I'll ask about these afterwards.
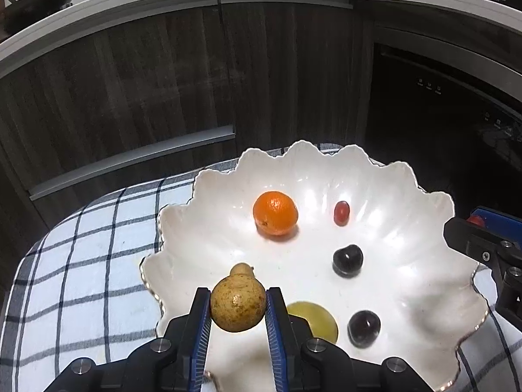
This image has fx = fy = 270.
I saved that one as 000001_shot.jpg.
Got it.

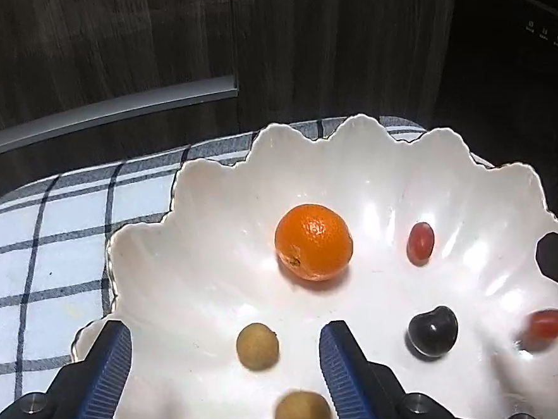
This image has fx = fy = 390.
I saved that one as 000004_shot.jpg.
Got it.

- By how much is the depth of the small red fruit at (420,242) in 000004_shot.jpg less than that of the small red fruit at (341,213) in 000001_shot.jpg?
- 4.7 cm
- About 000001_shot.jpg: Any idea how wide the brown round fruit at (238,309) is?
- ~2.5 cm
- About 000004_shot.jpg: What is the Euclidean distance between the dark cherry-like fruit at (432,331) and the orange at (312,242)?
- ~8.3 cm
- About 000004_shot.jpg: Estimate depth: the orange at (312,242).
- ~20.9 cm
